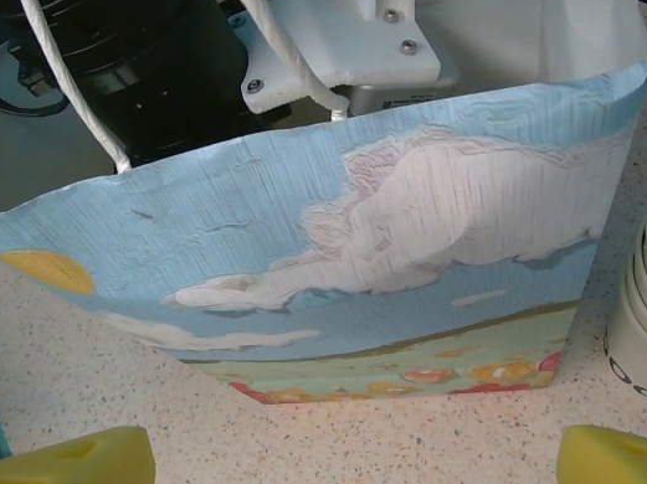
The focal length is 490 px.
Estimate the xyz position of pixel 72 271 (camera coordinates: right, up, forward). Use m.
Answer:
(-0.087, -0.010, 0.171)

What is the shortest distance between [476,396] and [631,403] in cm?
9.9

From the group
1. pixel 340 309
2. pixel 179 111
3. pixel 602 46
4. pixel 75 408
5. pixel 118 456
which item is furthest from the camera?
pixel 75 408

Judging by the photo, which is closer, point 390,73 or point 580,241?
point 580,241

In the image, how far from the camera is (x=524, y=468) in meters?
0.299

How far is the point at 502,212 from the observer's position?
0.135 m

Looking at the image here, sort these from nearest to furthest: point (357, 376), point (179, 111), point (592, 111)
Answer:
point (592, 111) < point (179, 111) < point (357, 376)

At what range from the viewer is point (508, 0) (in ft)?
0.644

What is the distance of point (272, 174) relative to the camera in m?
0.136

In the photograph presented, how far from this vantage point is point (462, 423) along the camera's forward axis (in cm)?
32.3

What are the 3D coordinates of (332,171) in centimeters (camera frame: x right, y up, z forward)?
(0.2, 1.9, 13.2)

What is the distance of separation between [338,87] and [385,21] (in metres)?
0.031

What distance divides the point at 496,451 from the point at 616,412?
82 mm

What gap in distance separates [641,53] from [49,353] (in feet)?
1.626

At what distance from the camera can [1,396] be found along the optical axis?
444 millimetres

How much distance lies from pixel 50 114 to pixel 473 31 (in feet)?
0.594

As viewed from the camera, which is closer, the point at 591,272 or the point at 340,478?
the point at 340,478

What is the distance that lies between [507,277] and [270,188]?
8.9 cm

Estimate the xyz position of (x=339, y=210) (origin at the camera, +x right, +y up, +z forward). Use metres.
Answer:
(0.005, 0.009, 0.142)

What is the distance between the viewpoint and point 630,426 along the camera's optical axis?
0.963 feet

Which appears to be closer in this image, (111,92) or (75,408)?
(111,92)

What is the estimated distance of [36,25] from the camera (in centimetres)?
12.9

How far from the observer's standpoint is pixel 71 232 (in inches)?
6.17
